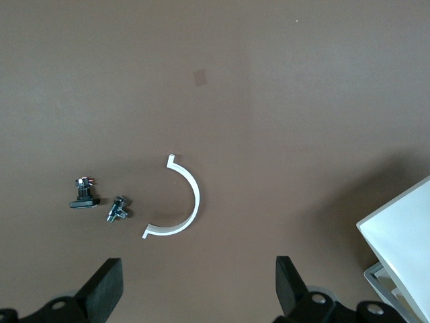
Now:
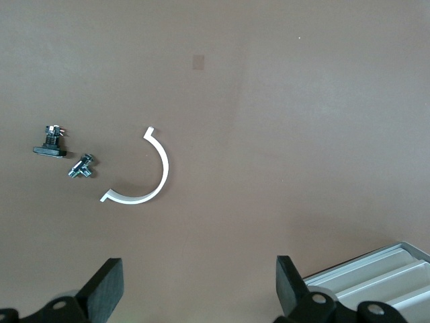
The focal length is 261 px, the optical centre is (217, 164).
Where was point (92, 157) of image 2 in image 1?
[124, 198]
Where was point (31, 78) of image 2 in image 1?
[51, 139]
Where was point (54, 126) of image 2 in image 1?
[83, 178]
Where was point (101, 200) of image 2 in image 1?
[143, 238]
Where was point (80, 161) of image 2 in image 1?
[115, 205]
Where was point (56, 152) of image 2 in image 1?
[90, 202]
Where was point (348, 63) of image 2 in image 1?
[357, 30]
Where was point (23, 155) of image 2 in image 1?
[62, 213]
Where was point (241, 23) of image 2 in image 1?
[232, 25]
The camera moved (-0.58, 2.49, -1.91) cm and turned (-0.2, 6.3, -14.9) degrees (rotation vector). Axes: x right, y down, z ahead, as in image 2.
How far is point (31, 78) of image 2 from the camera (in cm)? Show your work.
Match in image 1: (51, 139)
Lens distortion: small
Corrected for the turn = (51, 139) rotated by (0.2, -6.3, 14.9) degrees = (21, 87)
Parallax in x = 21 − 31 = -10 px
Pixels from centre = 21 − 217 = -196 px
Depth = (focal length × move right − pixels from centre × move ahead) ÷ parallax = (261 × (-0.58) − (-196) × (-1.91)) ÷ (-10) = (-151.38 − 374.36) ÷ (-10) = -525.74 ÷ (-10) = 52.6 cm
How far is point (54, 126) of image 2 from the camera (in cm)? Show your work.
Match in image 1: (83, 178)
Lens distortion: small
Corrected for the turn = (83, 178) rotated by (0.2, -6.3, 14.9) degrees = (46, 137)
Parallax in y = 137 − 126 = 11 px
Pixels from centre = 137 − 164 = -27 px
Depth = (focal length × move down − pixels from centre × move ahead) ÷ parallax = (261 × 2.49 − (-27) × (-1.91)) ÷ 11 = (649.89 − 51.57) ÷ 11 = 598.32 ÷ 11 = 54.4 cm
